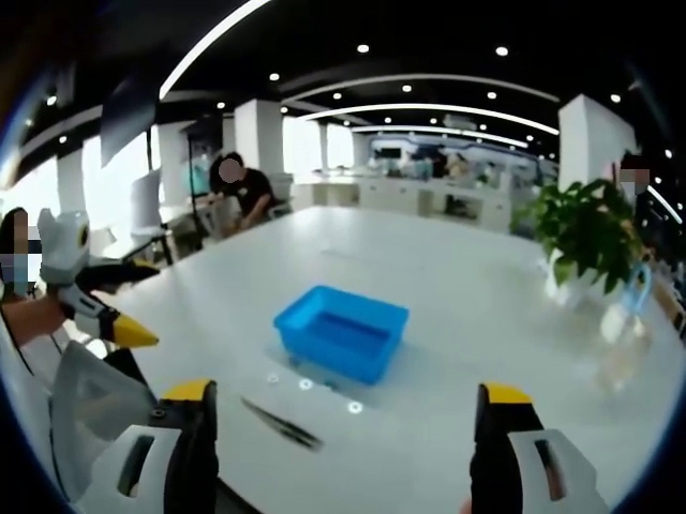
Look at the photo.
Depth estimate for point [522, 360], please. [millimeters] 275 mm
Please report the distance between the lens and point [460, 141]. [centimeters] 440.6 cm
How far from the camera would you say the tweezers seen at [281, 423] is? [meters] 0.221 m
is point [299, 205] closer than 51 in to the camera No
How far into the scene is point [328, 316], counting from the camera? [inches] 15.8 in
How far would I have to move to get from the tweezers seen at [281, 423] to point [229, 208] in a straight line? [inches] 104.9 in
